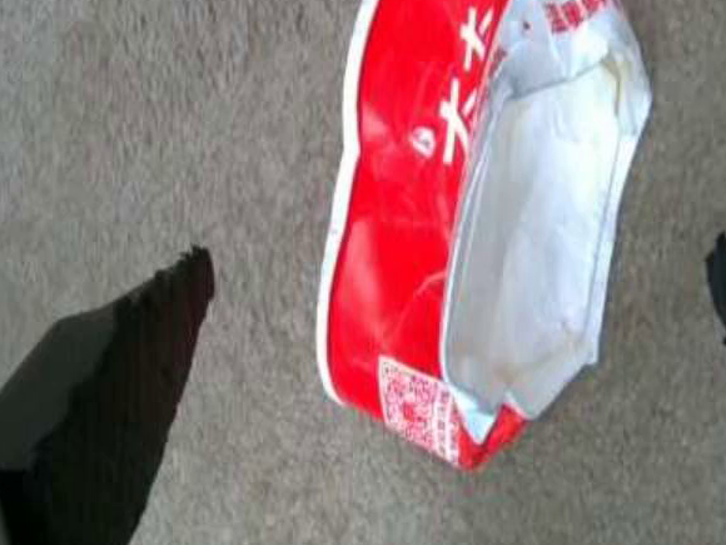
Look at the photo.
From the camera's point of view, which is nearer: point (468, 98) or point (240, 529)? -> Checking point (468, 98) against point (240, 529), the one with less depth is point (468, 98).
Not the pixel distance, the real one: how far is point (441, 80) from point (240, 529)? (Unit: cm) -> Straight-line distance, point (441, 80) to point (240, 529): 19.5 centimetres.
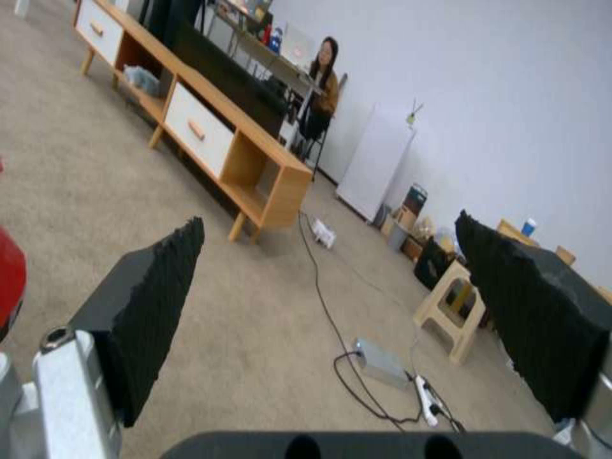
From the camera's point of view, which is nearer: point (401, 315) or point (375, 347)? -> Checking point (401, 315) against point (375, 347), the one with less depth is point (375, 347).
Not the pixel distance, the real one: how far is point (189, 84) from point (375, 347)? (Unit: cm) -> Straight-line distance, point (189, 84) to point (375, 347): 136.9 centimetres.
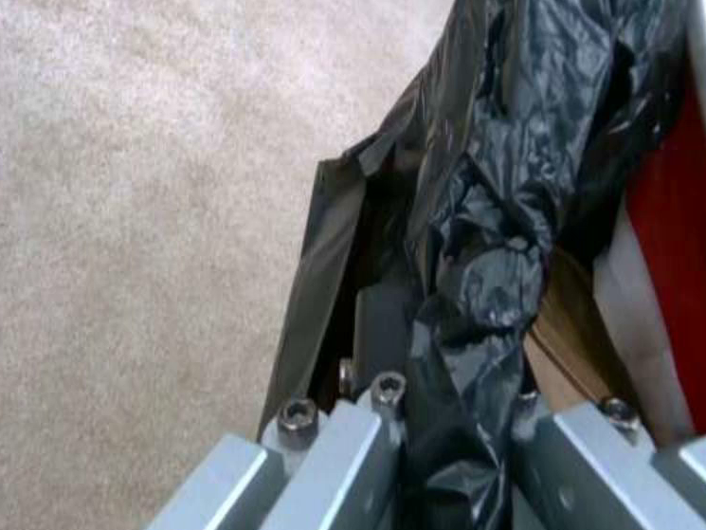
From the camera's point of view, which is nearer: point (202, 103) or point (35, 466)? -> Checking point (202, 103) against point (35, 466), the one with less depth is point (35, 466).
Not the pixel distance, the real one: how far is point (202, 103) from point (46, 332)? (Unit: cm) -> Straight-line distance, point (202, 103) to point (46, 332): 33.3 centimetres.
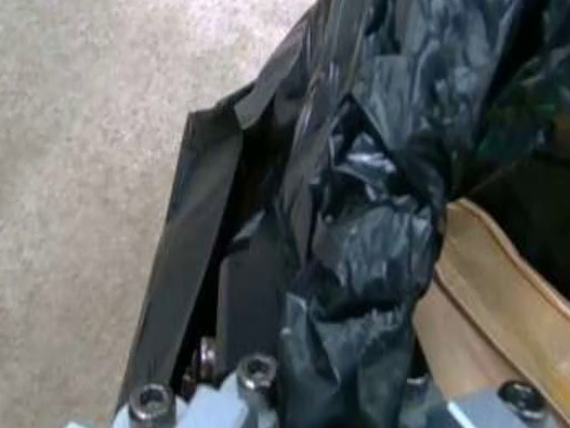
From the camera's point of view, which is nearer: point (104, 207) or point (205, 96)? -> Checking point (104, 207) against point (205, 96), the one with less depth is point (104, 207).
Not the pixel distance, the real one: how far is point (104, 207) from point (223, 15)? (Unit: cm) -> Straight-line distance, point (104, 207) to point (223, 15): 31.6 centimetres.
